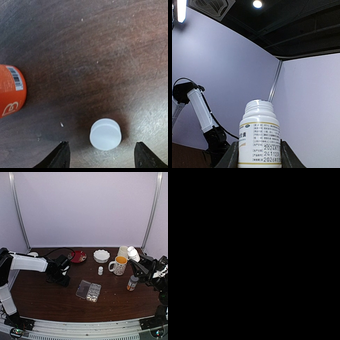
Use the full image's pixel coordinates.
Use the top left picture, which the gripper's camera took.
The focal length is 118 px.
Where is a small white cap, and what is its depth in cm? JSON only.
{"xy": [105, 134], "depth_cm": 9.7}
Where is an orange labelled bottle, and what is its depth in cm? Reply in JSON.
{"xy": [2, 92], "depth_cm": 7.1}
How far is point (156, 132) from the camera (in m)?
0.109
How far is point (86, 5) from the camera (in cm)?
9.9
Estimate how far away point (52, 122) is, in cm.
11.1
